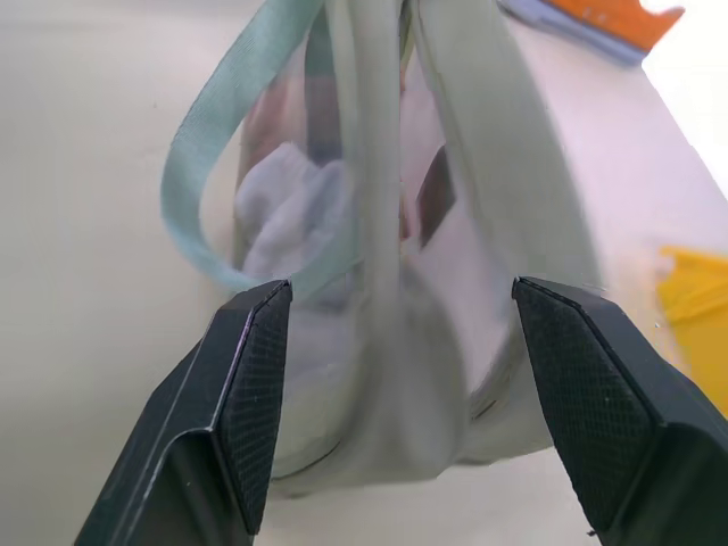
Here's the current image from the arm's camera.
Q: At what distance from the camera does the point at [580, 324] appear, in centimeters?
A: About 7.4 cm.
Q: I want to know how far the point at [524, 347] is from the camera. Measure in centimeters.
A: About 10.2 cm.
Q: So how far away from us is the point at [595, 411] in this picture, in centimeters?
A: About 6.9 cm.
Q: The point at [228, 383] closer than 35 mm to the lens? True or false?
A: False.
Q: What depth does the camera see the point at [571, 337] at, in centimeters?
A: About 7.7 cm.
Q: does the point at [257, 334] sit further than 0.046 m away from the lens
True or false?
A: True.
